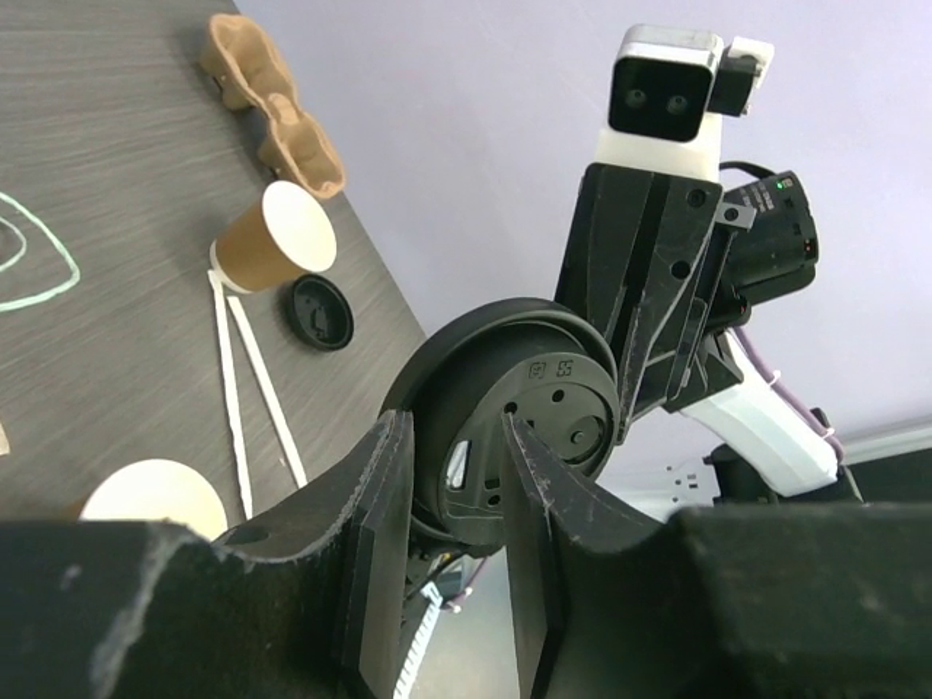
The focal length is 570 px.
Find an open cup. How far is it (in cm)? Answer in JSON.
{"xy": [153, 503], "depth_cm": 33.1}
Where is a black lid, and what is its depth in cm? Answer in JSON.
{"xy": [548, 398], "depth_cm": 17.2}
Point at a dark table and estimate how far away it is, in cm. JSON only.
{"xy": [117, 117], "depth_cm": 49.8}
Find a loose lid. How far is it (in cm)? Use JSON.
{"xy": [318, 313], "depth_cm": 63.9}
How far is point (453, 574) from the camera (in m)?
0.70
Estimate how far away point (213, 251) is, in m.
0.54
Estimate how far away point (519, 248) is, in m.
0.81
